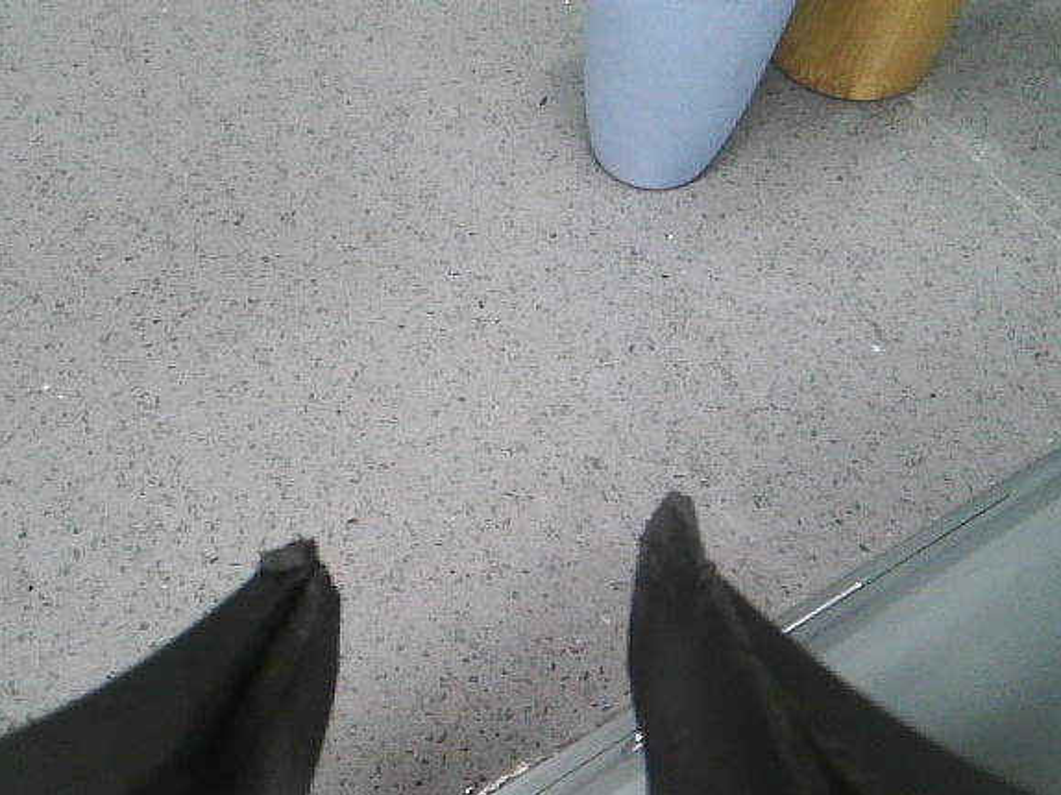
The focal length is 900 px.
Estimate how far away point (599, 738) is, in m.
0.281
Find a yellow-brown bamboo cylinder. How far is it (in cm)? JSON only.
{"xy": [843, 47], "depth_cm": 40.4}
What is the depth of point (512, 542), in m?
0.313
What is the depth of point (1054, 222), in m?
0.393
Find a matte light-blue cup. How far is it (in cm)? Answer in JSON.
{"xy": [671, 65], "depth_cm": 32.3}
